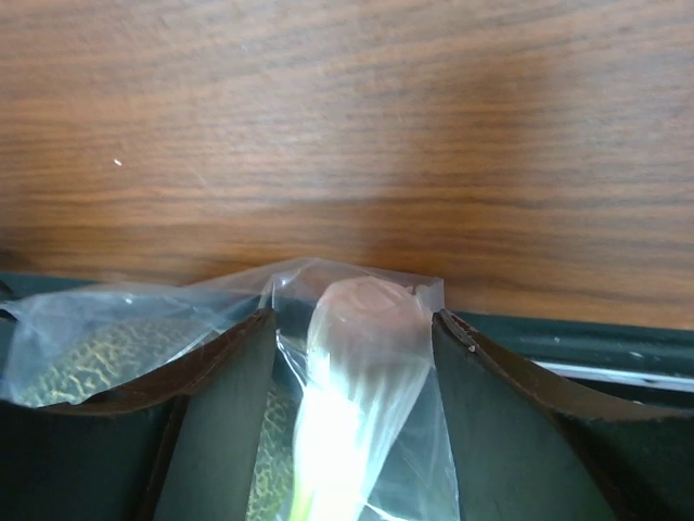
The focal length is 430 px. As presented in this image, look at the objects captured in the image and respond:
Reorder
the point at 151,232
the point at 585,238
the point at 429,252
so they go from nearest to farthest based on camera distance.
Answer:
the point at 585,238 → the point at 429,252 → the point at 151,232

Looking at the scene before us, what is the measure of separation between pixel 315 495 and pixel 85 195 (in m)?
0.19

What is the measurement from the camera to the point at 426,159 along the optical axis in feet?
0.53

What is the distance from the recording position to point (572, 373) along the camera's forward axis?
0.19 meters

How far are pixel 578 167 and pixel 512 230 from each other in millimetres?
32

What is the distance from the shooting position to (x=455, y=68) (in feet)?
0.47

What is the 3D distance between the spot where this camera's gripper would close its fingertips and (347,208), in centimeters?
5.2

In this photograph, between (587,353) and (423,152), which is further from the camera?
(587,353)

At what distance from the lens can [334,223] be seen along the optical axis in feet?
0.61

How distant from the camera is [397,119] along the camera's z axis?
15.7 centimetres

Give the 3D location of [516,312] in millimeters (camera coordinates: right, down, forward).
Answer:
(68, 19, 180)

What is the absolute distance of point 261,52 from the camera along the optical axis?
0.523 ft

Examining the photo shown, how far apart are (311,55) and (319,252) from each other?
0.265 ft

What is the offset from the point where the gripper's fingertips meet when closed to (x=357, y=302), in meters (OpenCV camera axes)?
(0.002, -0.005, 0.005)

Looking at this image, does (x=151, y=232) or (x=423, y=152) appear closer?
(x=423, y=152)

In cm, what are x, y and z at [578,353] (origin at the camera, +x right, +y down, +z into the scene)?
(9.5, 3.7, 18.1)

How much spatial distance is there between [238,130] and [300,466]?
0.14 meters

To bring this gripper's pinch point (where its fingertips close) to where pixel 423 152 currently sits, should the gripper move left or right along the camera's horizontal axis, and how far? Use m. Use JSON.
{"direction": "right", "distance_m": 0.027}

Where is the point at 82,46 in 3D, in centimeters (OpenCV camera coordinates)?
(-11.6, -9.4, 18.0)

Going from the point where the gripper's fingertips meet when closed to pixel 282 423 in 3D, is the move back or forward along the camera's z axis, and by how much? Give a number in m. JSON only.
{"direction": "forward", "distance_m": 0.024}

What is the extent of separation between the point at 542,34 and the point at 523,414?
0.390ft

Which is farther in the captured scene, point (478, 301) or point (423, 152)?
point (478, 301)

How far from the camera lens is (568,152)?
5.72 inches

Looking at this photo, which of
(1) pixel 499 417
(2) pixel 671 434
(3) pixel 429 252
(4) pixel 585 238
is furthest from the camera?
(3) pixel 429 252

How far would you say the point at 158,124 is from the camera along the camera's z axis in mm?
187

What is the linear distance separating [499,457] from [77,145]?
0.23 metres

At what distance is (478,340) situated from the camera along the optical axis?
0.11 metres
